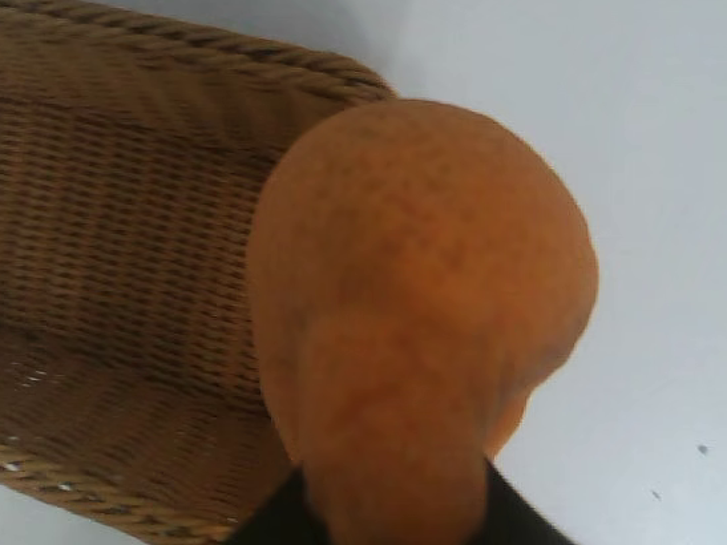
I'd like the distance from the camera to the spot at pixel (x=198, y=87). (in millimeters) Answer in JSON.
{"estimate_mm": 275}
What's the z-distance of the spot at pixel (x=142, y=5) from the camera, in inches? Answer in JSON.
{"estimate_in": 13.4}
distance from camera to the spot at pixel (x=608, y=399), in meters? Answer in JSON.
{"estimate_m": 0.306}
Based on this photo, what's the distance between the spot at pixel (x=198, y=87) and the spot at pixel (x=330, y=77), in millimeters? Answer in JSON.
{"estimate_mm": 61}
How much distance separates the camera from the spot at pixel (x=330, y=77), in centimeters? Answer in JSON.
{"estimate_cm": 24.7}
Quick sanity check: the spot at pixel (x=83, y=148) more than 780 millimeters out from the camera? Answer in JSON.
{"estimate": false}
